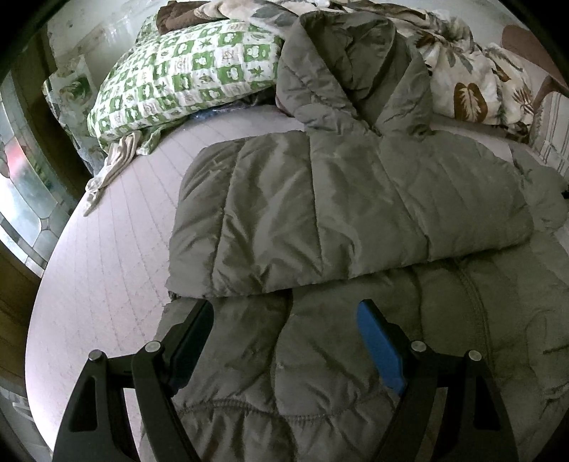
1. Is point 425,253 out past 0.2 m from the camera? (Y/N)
N
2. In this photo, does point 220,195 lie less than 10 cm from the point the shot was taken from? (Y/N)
N
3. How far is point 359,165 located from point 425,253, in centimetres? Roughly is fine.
10
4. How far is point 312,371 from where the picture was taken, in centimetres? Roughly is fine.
11
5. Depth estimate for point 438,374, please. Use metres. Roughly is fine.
0.05
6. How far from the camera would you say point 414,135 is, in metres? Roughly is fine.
0.25
